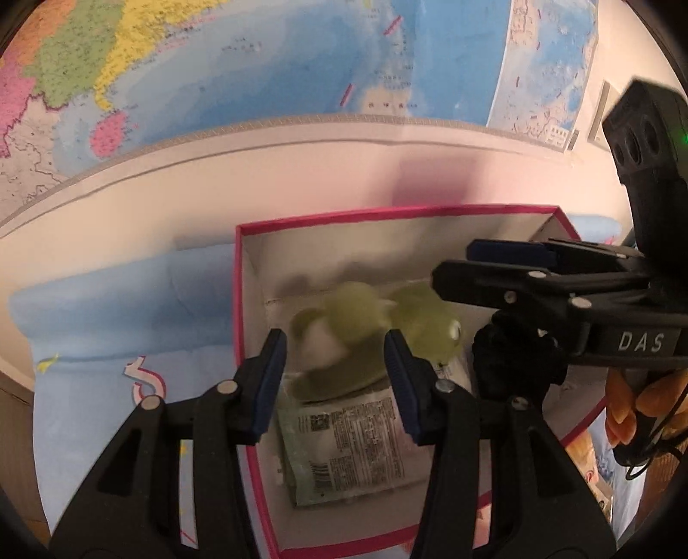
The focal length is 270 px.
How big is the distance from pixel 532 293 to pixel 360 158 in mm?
131

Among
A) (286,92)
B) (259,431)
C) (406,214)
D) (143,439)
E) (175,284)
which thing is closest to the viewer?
(143,439)

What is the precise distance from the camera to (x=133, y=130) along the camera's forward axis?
4.22 inches

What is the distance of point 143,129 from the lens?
11.0 cm

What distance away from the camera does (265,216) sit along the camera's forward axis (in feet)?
0.616

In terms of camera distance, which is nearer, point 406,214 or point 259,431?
point 259,431

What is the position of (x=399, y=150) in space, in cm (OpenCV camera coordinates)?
(4.4, -8.4, 16.4)

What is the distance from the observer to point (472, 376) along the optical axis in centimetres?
16.6

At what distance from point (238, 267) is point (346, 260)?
0.079 m

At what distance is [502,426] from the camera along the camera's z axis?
6.0 cm

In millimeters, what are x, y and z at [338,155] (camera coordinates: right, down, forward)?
(2, -76, 160)

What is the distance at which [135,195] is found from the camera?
142 millimetres

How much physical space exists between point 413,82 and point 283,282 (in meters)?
0.161

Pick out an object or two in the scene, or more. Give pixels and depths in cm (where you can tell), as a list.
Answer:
- frog (366,326)
- blue patterned mat (107,301): 18.3 cm
- printed foil packet (344,434): 13.8 cm
- box (387,212): 15.0 cm

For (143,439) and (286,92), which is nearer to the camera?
(143,439)

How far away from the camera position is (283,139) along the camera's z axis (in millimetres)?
143

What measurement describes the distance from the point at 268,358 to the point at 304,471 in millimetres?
92

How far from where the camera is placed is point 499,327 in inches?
6.34
